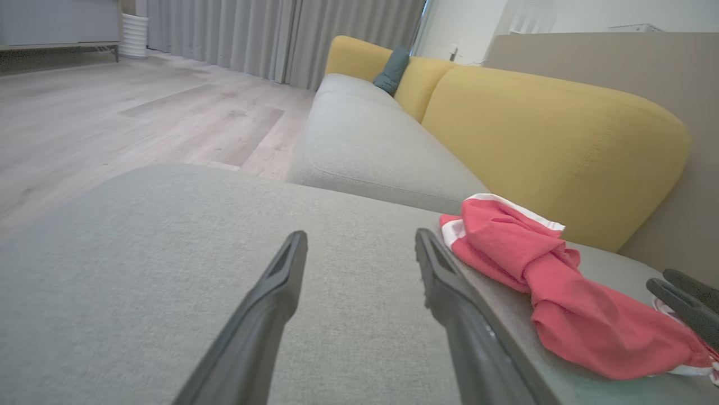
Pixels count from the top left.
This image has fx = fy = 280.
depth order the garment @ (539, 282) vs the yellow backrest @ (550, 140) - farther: yellow backrest
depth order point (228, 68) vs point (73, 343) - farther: point (228, 68)
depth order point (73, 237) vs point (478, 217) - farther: point (478, 217)
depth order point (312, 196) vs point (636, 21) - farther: point (636, 21)
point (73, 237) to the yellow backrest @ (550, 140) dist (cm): 89.0
